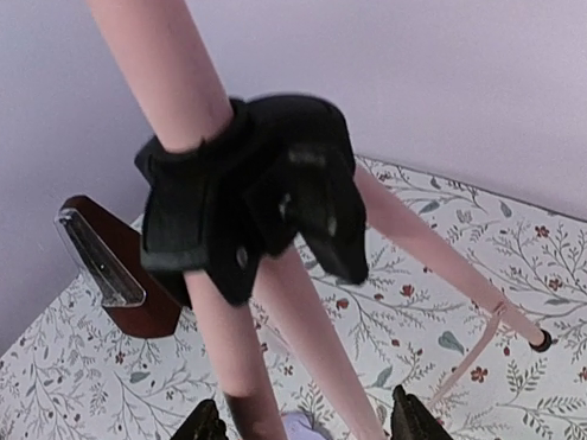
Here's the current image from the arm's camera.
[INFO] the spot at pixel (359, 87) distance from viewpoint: 52.7 centimetres
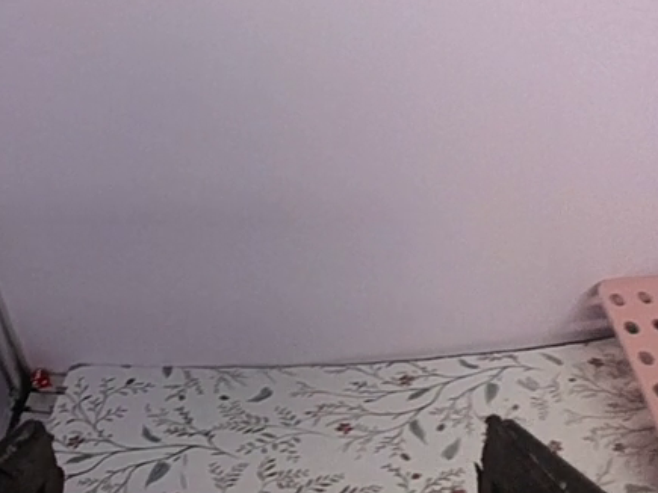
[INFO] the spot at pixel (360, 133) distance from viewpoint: 42.4 centimetres
